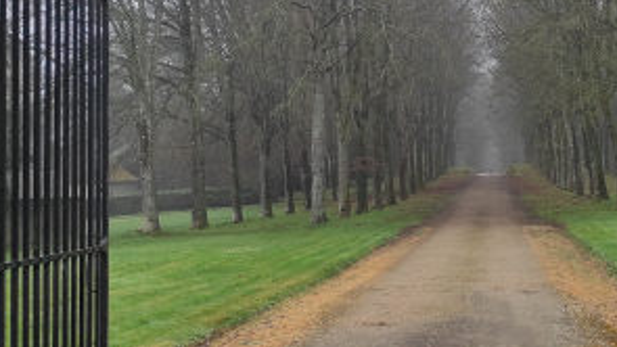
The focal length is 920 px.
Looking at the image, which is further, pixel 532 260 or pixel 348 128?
pixel 348 128

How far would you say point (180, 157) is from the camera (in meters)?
49.2

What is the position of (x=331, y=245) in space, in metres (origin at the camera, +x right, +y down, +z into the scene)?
(0.59, 1.76, 22.53)

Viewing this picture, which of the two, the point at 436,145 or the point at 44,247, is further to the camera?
the point at 436,145

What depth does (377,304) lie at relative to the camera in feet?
41.3

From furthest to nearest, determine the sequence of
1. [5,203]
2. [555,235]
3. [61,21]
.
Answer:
[555,235] → [61,21] → [5,203]

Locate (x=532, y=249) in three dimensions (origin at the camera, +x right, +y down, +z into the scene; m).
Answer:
(5.09, 1.75, 20.48)

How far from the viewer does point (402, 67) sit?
3088cm

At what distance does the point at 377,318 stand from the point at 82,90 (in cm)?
568

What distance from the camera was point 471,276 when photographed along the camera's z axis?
1544cm

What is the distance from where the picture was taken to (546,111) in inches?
1468

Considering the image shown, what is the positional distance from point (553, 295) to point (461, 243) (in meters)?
9.51

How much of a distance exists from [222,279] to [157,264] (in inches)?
140

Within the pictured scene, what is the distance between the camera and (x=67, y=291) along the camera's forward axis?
703 cm

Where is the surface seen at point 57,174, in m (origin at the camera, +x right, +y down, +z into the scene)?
(-1.58, 0.00, 6.17)

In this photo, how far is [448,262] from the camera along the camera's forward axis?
18.1 meters

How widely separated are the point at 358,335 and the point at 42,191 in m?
4.73

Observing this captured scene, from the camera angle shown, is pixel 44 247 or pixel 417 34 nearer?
pixel 44 247

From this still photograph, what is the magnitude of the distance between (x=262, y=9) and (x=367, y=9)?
309cm

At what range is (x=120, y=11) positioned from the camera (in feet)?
90.1

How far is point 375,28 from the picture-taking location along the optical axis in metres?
28.1

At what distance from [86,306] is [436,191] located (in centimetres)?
4509

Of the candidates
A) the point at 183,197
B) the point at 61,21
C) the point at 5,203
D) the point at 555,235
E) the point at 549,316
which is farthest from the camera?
the point at 183,197
